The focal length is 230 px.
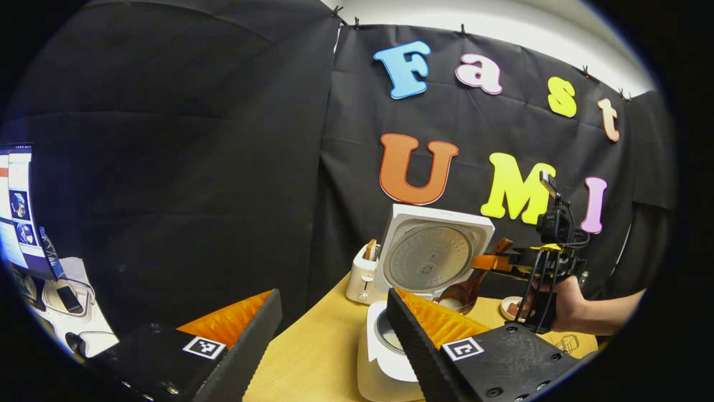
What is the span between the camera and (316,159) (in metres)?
0.901

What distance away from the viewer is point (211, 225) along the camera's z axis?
569 mm

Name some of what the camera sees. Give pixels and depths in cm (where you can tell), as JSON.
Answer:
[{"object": "rice cooker", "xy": [387, 362], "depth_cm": 26.0}, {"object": "counter", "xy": [316, 370]}]

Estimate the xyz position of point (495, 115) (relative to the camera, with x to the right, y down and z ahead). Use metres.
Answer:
(0.585, -0.395, 0.765)

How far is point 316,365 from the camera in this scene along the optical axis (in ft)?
1.136

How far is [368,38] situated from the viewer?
84.9cm

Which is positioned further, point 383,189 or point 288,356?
point 383,189

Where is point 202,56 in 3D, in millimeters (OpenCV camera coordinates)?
(-411, -442, 388)

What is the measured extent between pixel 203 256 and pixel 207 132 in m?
0.411

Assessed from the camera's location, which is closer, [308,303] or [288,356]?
[288,356]

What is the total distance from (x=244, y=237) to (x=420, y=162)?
721 millimetres

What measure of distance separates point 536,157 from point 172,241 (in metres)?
1.328

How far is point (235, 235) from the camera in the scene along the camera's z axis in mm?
646

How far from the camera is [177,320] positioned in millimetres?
472

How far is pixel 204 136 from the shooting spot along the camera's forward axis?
19.57 inches

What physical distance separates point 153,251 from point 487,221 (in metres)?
0.815

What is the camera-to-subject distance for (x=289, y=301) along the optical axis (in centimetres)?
90.6

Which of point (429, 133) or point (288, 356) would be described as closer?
point (288, 356)
